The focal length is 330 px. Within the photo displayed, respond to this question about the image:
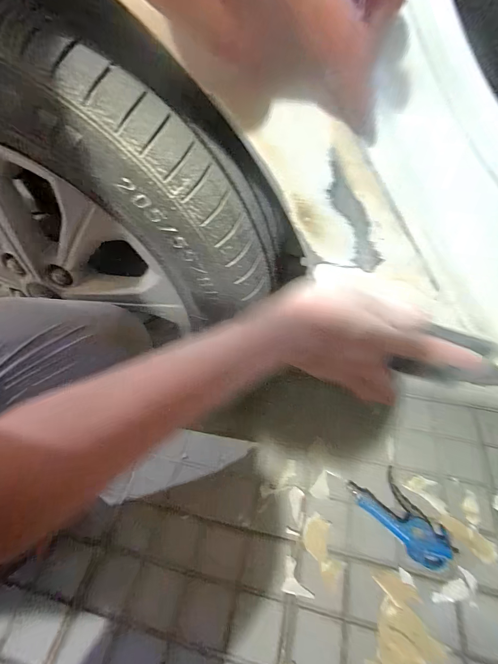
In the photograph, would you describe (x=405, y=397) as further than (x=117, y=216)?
Yes

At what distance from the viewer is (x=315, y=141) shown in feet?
0.617

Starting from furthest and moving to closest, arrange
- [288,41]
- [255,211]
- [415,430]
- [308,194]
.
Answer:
[415,430] → [255,211] → [308,194] → [288,41]

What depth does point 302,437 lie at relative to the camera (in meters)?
0.611

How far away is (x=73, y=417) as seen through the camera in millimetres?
241

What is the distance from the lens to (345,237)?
0.769 ft

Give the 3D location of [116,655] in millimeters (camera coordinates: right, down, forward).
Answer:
(-176, 428, 433)

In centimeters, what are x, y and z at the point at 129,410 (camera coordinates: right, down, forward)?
(-8.8, 5.8, 24.1)

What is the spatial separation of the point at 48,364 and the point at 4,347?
1.78 inches

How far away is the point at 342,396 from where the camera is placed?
663mm

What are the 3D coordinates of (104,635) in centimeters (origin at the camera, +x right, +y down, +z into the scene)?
(-19.7, 41.4, 44.8)

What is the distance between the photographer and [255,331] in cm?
25.2

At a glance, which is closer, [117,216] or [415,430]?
[117,216]

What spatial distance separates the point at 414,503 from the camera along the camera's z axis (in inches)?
20.68

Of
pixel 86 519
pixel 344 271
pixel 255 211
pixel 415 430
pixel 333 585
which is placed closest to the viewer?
pixel 344 271

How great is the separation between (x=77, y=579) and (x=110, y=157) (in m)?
0.576

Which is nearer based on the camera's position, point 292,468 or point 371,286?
point 371,286

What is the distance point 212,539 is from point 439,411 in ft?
1.529

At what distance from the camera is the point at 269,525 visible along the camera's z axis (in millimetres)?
521

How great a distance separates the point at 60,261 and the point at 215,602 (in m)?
0.506

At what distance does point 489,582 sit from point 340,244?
544 mm

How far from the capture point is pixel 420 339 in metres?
0.268

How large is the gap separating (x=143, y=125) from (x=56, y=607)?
630mm
